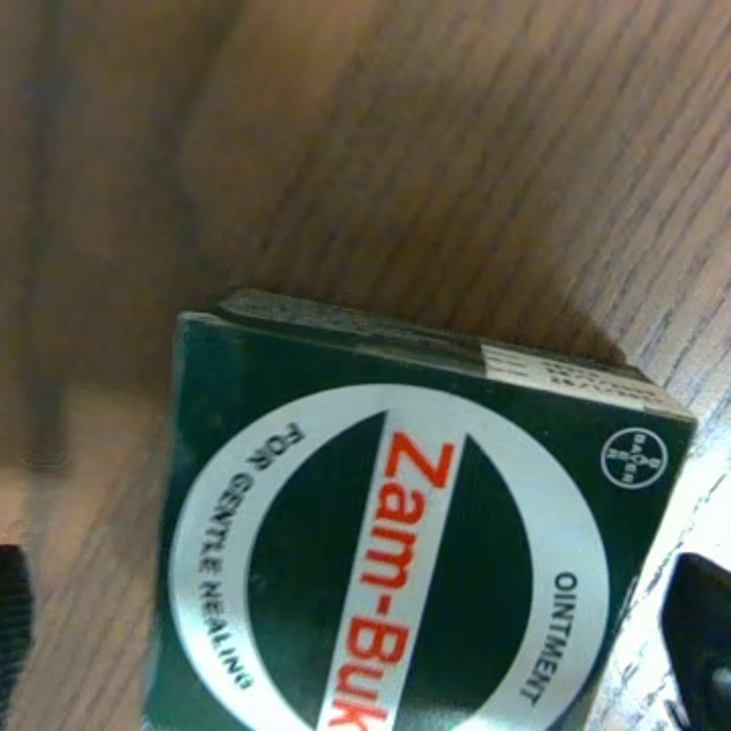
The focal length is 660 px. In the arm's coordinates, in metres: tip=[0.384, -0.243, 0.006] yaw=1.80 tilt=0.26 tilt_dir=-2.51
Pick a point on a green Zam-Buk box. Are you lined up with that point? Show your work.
Green Zam-Buk box: at (411, 539)
Where the gripper would land: (344, 604)
Offset right in the picture ≈ 0.009 m
Offset up in the picture ≈ 0.016 m
Picture right, in the arm's axes = (cos(yaw), sin(yaw)) = (cos(1.80), sin(1.80)) = (-0.227, 0.974)
Picture up, in the arm's axes = (-sin(yaw), cos(yaw)) = (-0.974, -0.227)
Move = offset right × picture right + offset up × picture up = 0.009 × (-0.227, 0.974) + 0.016 × (-0.974, -0.227) = (-0.018, 0.005) m
New position = tip + move = (0.384, -0.243) + (-0.018, 0.005) = (0.366, -0.238) m
Distance to move = √((-0.018)² + 0.005²) = 0.019 m
Lined up (within 0.02 m)? 0.019 < 0.02, so yes
